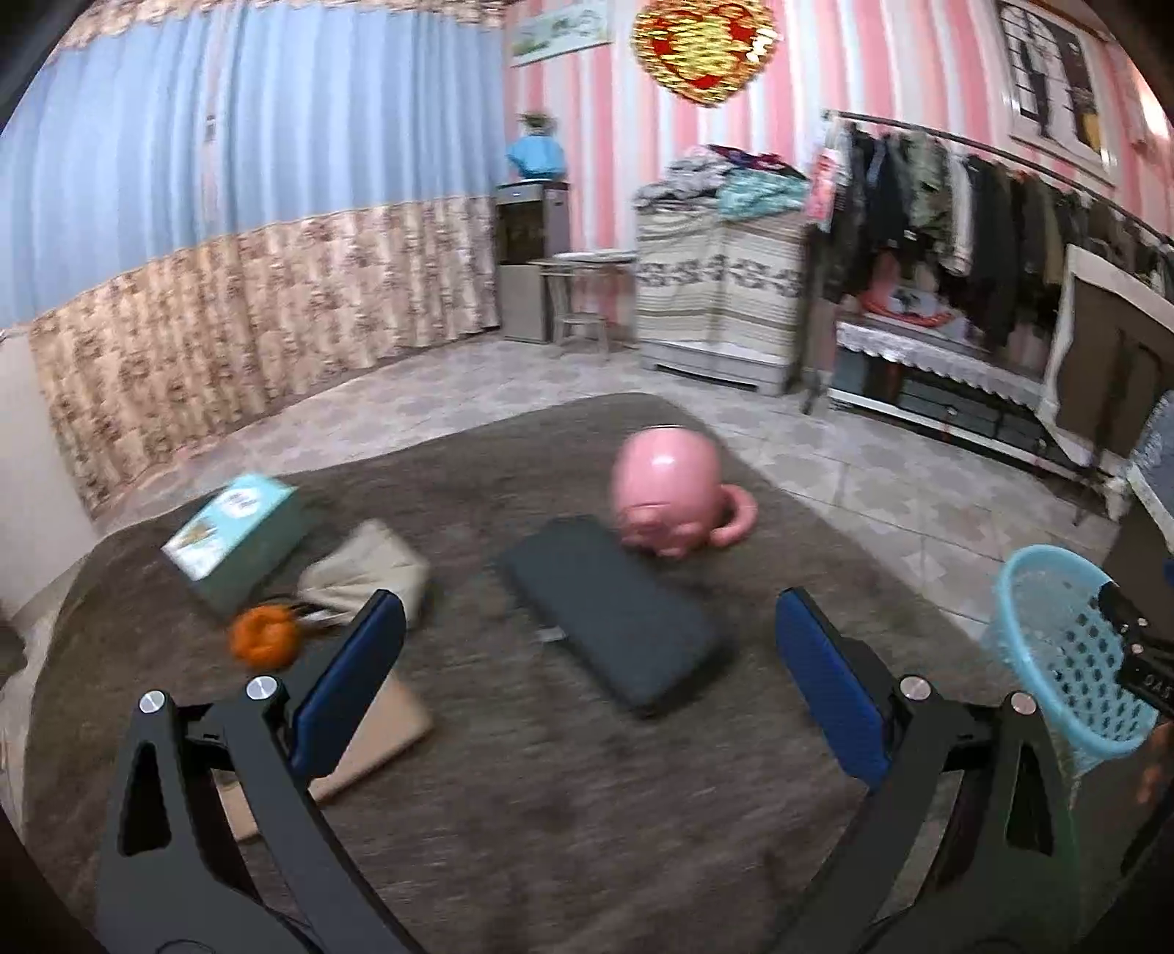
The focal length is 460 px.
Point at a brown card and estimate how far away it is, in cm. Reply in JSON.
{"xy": [367, 741], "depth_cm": 18.7}
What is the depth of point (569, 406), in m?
0.494
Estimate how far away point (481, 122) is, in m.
2.246
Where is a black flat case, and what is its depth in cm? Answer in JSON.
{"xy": [613, 631], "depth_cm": 24.4}
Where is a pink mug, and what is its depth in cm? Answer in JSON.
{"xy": [671, 488], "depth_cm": 29.4}
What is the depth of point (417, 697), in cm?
21.7
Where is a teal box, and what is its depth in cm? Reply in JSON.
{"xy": [231, 528], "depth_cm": 26.0}
